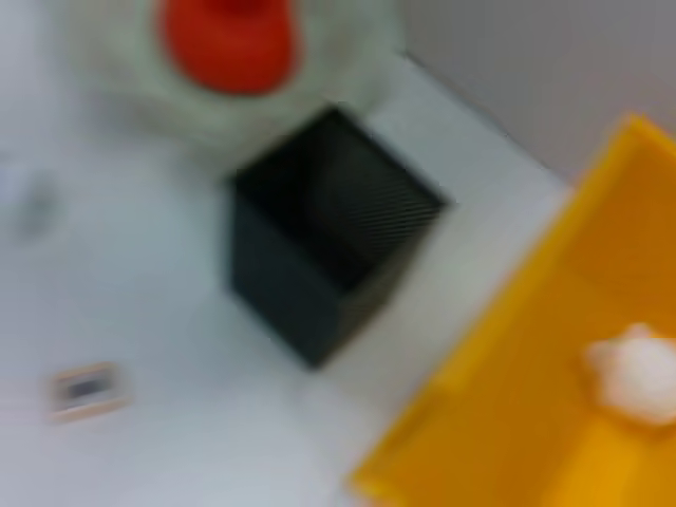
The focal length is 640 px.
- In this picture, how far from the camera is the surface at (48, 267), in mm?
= 339
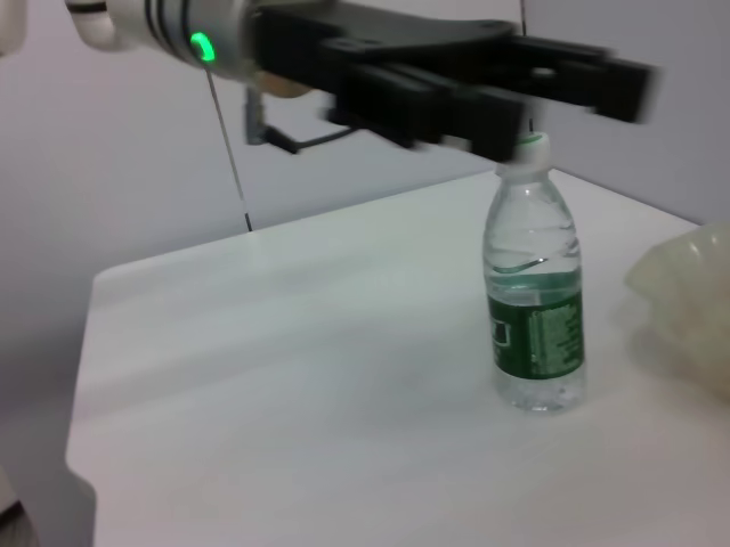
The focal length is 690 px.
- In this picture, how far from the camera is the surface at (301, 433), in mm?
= 477
